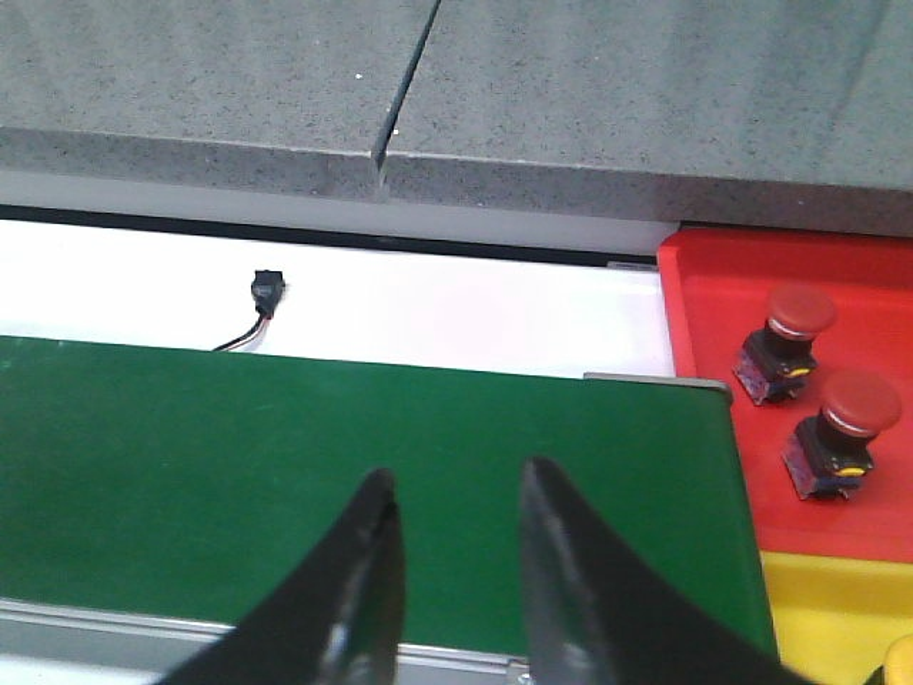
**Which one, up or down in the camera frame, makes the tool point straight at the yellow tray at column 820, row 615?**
Down

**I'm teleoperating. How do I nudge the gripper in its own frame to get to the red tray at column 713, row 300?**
18.7 cm to the right, 9.4 cm down, 39.8 cm forward

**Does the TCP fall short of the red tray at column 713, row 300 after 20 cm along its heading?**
Yes

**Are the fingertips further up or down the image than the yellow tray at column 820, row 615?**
Up

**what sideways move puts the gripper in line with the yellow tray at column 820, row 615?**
18.3 cm to the right

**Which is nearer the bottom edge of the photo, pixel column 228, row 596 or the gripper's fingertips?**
Pixel column 228, row 596

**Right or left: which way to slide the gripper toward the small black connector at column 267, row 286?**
Left

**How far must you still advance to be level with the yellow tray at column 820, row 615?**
18.9 cm

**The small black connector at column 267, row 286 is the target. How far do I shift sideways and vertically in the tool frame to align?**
14.3 cm to the left, 8.4 cm down

